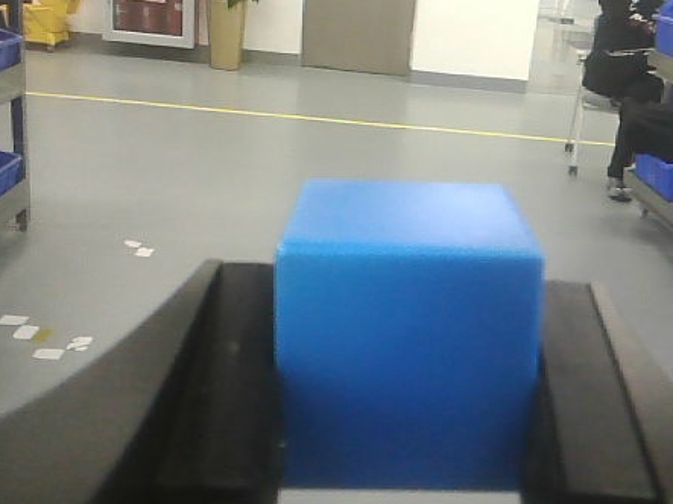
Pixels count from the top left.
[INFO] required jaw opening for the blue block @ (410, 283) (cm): 3.2
